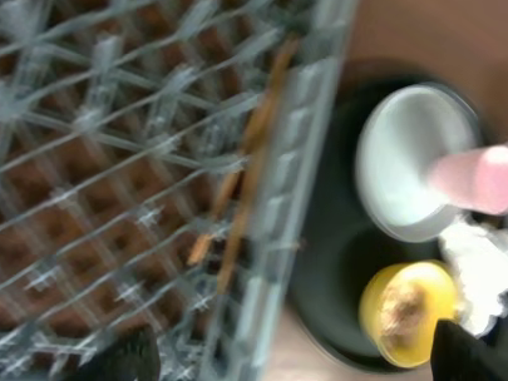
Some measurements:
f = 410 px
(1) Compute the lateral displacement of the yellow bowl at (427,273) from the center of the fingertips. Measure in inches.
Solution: 6.0 to the right
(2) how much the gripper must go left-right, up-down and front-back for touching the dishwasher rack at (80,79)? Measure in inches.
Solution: 6.9 to the left; 0.6 up; 10.4 forward
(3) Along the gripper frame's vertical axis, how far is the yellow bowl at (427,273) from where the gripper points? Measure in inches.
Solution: 8.7 down
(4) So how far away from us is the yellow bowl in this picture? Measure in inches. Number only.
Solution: 19.1
